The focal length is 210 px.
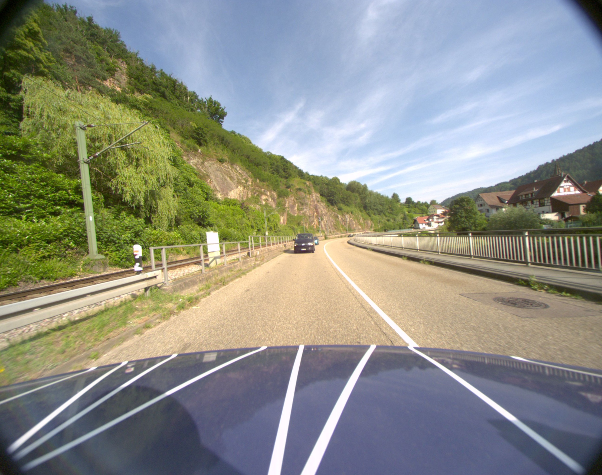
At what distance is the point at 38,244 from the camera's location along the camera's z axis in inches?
336

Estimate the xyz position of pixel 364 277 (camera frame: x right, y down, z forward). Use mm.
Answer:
(2424, 1443, 8199)

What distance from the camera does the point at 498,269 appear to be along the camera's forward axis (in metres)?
7.31

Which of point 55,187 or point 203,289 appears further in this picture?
point 55,187

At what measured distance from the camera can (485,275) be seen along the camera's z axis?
267 inches

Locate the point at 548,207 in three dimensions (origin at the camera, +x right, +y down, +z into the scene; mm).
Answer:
(72465, -9445, 62080)

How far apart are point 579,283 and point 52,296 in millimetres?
14574

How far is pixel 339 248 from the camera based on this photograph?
82.5 feet

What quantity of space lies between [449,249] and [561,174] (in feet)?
286

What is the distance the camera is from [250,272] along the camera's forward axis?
32.6ft

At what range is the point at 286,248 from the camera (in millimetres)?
27720

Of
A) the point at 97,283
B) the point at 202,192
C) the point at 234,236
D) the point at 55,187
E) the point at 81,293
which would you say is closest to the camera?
the point at 81,293

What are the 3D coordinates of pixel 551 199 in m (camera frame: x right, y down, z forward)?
(72.00, -11.66, 60.92)

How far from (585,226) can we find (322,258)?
200 feet

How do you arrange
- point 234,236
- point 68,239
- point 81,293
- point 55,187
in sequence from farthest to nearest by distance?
point 234,236 > point 55,187 > point 68,239 > point 81,293

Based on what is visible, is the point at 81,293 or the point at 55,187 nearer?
the point at 81,293

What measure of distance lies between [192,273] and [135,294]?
19.1 feet

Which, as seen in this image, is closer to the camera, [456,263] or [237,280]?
[237,280]

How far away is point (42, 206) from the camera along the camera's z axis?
416 inches

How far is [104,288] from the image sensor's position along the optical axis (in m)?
6.82

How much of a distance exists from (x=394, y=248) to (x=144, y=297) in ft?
57.5

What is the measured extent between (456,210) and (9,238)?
87.5 m

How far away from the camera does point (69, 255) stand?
390 inches
